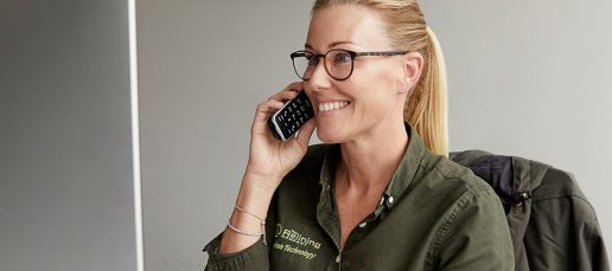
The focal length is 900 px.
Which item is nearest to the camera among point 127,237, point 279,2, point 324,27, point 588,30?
point 127,237

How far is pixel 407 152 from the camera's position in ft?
5.36

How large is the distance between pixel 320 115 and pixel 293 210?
215 millimetres

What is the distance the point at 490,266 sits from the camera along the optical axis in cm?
149

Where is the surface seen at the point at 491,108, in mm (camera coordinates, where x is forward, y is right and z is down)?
(3156, 656, -96)

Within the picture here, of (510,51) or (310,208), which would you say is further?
(510,51)

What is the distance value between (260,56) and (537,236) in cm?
209

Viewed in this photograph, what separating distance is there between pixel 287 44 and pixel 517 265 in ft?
6.70

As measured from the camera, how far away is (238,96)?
374 cm

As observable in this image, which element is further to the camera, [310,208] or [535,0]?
[535,0]

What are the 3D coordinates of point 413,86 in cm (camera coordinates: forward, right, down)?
(172, 21, -9)

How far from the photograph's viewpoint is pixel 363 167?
1.67 meters

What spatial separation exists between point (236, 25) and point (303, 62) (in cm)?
44

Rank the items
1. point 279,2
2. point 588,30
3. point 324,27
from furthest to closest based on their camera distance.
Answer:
point 279,2
point 588,30
point 324,27

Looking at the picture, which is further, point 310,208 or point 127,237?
point 310,208

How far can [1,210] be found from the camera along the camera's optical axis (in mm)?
807

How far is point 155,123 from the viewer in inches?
157

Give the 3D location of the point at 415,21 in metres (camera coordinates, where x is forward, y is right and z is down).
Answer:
(1.66, 0.20, -0.21)

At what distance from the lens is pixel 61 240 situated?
0.77 metres

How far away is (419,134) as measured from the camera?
70.6 inches

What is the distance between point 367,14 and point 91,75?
36.2 inches

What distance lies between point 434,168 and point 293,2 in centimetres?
207

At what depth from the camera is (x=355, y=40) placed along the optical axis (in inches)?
61.9
